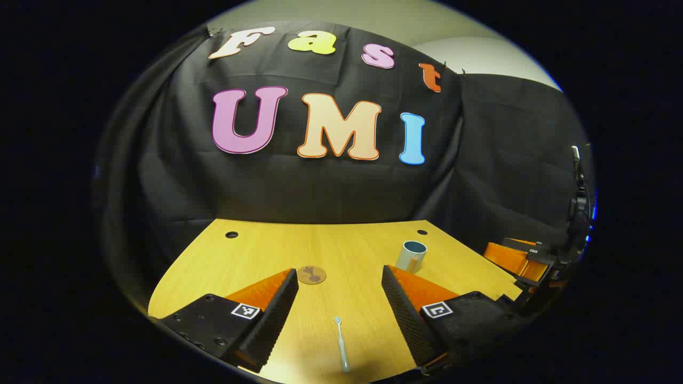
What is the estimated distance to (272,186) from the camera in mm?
632

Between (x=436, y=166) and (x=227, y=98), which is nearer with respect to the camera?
(x=227, y=98)

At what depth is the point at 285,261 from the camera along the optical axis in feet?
1.528

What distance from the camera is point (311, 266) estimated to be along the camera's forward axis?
1.496 feet

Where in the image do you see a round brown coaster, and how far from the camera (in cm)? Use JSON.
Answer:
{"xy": [311, 275], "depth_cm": 41.5}

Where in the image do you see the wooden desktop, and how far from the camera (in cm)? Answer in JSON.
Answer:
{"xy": [347, 250], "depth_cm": 55.5}

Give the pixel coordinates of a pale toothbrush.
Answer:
(341, 344)

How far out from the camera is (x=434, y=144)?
773 mm

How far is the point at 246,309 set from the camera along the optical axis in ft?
0.199

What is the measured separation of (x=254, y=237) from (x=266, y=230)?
0.066 meters

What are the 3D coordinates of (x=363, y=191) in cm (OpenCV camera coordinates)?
(9.5, -2.4, 73.8)

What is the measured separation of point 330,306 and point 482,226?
3.081 feet

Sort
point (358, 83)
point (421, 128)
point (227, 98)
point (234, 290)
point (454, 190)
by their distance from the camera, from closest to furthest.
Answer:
point (234, 290) < point (227, 98) < point (358, 83) < point (421, 128) < point (454, 190)

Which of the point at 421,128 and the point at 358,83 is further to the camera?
the point at 421,128

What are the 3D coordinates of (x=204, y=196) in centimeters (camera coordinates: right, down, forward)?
(-58.4, 0.2, 55.4)

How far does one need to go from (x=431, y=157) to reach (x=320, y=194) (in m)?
0.611

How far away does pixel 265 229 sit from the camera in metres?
0.624

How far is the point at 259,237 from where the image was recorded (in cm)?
56.2

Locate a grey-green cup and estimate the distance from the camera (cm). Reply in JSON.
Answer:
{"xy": [411, 255], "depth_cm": 39.9}

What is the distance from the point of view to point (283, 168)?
62.0 centimetres

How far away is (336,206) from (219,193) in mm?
513
